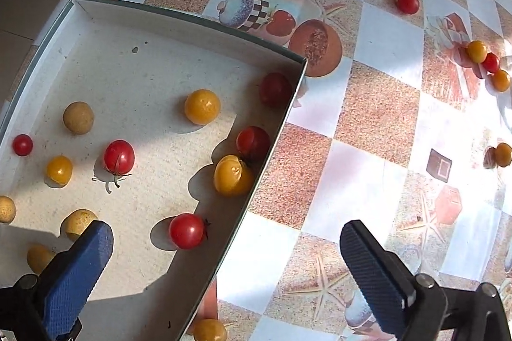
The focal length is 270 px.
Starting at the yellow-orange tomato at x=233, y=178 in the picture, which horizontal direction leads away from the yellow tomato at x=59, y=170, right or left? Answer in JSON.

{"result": "right"}

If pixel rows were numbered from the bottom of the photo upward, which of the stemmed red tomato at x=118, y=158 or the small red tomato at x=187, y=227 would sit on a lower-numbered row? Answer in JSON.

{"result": "the small red tomato"}

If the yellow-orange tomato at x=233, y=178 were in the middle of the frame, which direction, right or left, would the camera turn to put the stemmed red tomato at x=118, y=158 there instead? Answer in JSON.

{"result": "left"}

